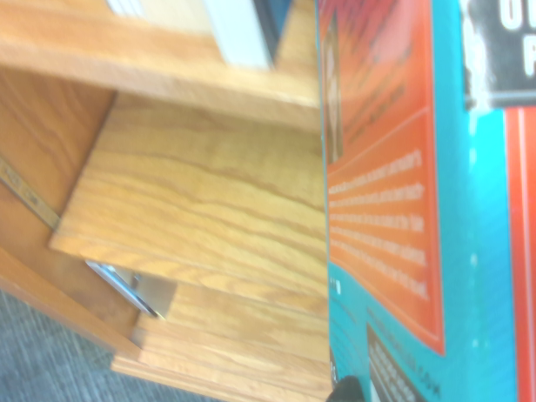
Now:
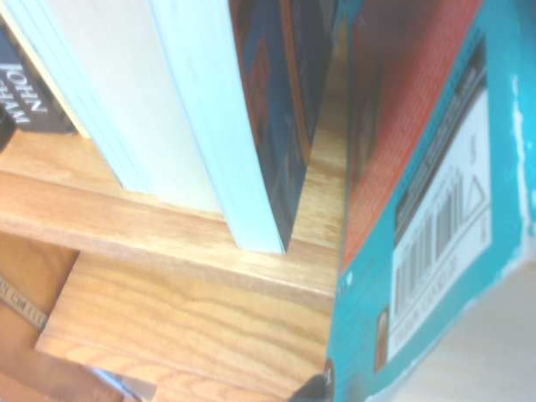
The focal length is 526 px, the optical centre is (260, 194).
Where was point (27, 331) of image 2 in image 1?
[40, 229]
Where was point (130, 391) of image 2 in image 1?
[145, 303]
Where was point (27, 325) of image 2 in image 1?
[40, 223]
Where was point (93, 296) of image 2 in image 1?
[103, 199]
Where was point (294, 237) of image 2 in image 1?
[280, 54]
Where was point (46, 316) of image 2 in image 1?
[58, 217]
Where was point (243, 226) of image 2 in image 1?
[227, 32]
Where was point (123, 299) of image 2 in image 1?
[132, 202]
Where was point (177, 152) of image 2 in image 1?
out of view
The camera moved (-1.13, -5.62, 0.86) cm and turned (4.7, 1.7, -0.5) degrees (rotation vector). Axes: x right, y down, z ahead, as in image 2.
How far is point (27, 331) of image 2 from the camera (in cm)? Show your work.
Match in image 1: (40, 229)
Lens distortion: small
With the camera's turn undone = (40, 229) rotated by (-4.7, -1.7, 0.5) degrees = (19, 271)
Disparity in y = 271 - 331 = -60 px
Pixels from centre = 271 - 194 = 77 px
Depth = (focal length · move down - pixels from centre · move ahead) / disparity = (526 · (-5.62) - 77 · 0.86) / (-60) = (-2956.12 - 66.22) / (-60) = -3022.34 / (-60) = 50.4 cm
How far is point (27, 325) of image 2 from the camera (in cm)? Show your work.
Match in image 1: (40, 223)
Lens distortion: small
With the camera's turn undone = (40, 223) rotated by (-4.7, -1.7, 0.5) degrees = (19, 265)
Disparity in y = 265 - 325 = -60 px
Pixels from centre = 265 - 194 = 71 px
Depth = (focal length · move down - pixels from centre · move ahead) / disparity = (526 · (-5.62) - 71 · 0.86) / (-60) = (-2956.12 - 61.06) / (-60) = -3017.18 / (-60) = 50.3 cm
